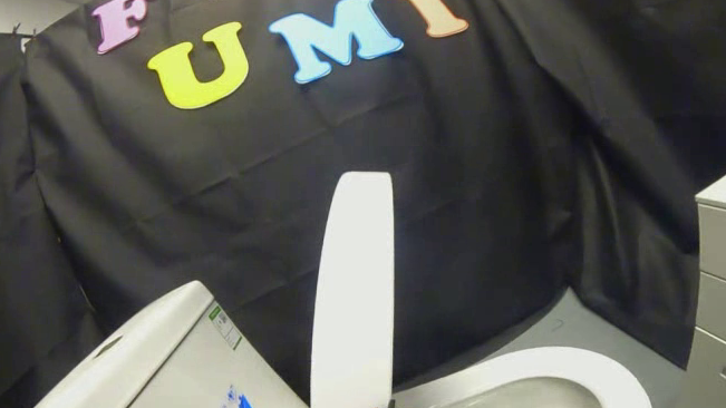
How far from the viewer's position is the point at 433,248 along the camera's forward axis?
3.287ft

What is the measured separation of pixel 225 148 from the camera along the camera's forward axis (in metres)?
0.953

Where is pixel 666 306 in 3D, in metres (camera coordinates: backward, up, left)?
(-0.694, -0.278, -0.811)

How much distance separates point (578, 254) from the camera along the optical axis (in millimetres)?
1021

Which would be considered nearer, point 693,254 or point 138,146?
point 693,254

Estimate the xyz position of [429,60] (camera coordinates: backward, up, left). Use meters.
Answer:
(-1.051, 0.520, -0.193)

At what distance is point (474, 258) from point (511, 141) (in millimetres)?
436

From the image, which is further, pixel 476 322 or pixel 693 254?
pixel 476 322

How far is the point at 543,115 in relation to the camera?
1.040 meters

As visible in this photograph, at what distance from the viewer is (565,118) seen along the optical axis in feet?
3.232

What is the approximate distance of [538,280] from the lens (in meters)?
1.050

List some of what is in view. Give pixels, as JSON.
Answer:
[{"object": "cistern", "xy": [164, 401]}]

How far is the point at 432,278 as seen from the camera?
3.272 feet

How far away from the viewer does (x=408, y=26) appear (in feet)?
3.460

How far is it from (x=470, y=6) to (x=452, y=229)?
3.004 feet

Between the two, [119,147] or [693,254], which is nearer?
[693,254]

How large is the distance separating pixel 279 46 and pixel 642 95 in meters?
1.030

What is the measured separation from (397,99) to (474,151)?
28.3cm
